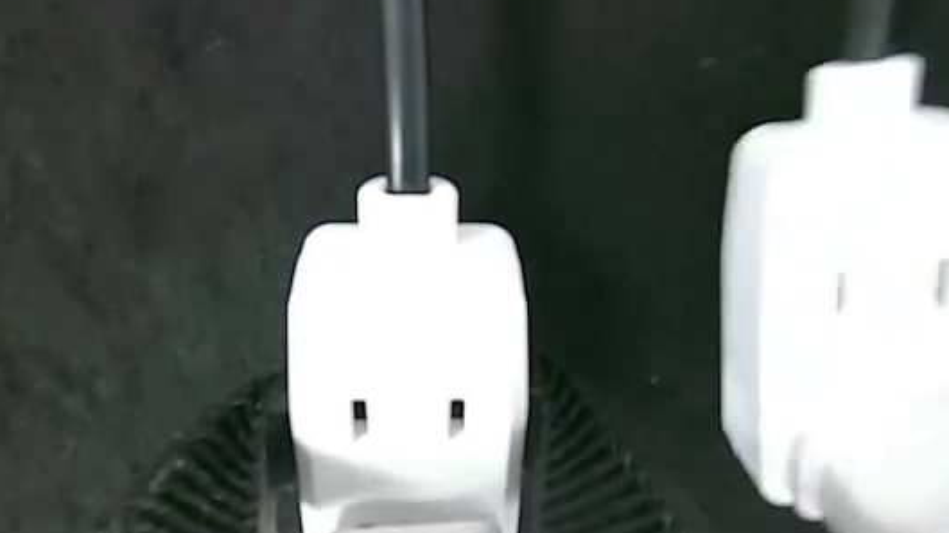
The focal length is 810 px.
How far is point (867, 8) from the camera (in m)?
0.097
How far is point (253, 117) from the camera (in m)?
0.114
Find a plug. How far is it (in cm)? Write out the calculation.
Pixel: (870, 234)
Edge pixels: (864, 448), (872, 63)
Apparent size = √((872 - 864)² + (448 - 63)²) = 385 px
True size ≈ 4.6 cm
Distance from the camera = focal length × true size / apparent size = 810 × 4.6 / 385 = 9.7 cm
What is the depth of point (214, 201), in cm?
11.8
